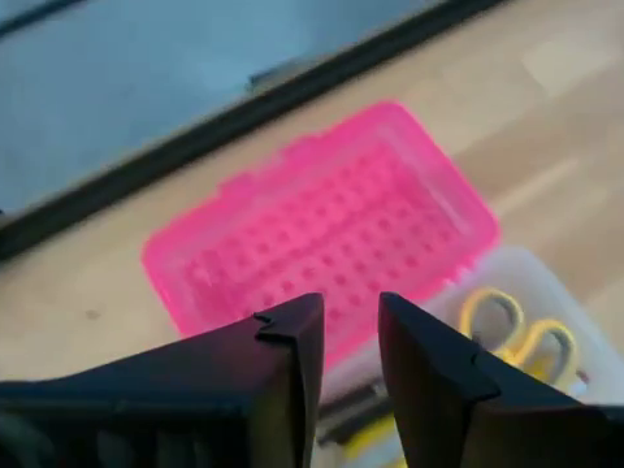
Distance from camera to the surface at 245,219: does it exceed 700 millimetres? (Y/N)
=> N.
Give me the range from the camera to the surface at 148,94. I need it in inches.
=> 47.6
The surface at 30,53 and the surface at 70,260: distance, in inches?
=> 51.2
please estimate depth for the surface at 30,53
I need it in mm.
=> 1250
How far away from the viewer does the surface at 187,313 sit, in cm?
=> 28.7
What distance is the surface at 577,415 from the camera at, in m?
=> 0.040
